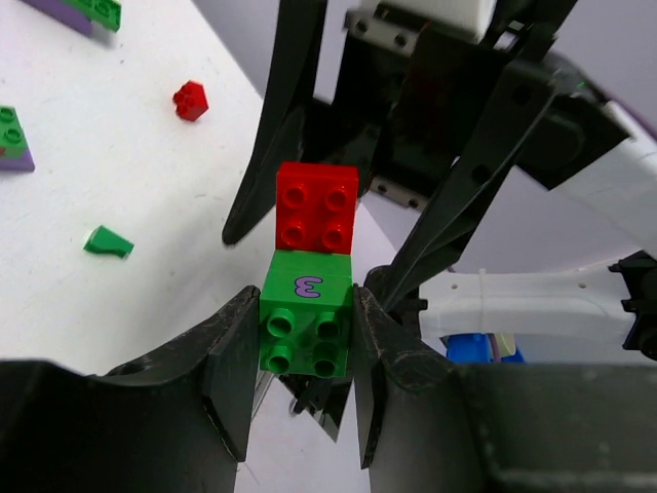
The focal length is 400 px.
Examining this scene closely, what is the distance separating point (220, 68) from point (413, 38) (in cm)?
44.4

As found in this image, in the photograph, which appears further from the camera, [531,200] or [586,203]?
[531,200]

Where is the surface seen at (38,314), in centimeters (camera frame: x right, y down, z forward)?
(-20.5, 4.7, 29.0)

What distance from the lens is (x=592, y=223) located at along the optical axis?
0.632 meters

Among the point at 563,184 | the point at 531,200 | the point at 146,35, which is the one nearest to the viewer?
the point at 563,184

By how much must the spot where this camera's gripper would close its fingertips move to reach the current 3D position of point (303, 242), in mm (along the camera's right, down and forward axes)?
(-2, -20, 15)

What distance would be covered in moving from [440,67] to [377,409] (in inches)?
5.99

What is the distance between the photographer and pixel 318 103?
8.44 inches

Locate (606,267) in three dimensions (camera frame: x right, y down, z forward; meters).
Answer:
(0.283, 0.017, 0.395)

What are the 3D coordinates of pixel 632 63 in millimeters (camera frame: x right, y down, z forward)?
(387, -232, 495)

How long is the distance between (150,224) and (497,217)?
1.770 feet

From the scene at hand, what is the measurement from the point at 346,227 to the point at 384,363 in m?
0.089

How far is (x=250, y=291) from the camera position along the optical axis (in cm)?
13.9

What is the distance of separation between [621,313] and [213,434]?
41.5 cm

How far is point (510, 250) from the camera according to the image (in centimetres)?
70.2

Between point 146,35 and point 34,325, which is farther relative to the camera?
point 146,35

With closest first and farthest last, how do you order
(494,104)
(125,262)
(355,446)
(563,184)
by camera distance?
(494,104) < (563,184) < (125,262) < (355,446)

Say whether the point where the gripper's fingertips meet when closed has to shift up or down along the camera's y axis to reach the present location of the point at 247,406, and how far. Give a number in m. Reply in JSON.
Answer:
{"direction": "down", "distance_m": 0.028}

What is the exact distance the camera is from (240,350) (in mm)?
103

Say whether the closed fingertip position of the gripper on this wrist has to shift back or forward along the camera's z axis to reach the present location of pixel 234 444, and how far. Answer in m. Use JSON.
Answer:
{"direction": "back", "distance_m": 0.052}

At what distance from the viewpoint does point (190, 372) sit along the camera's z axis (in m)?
0.070

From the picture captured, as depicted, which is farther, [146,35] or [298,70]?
[146,35]

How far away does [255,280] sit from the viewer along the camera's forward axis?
47.3cm

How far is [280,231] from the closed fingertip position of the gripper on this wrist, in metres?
0.030

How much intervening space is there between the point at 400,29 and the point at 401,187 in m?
0.082

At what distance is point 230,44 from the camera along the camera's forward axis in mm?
623

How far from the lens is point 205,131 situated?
489mm
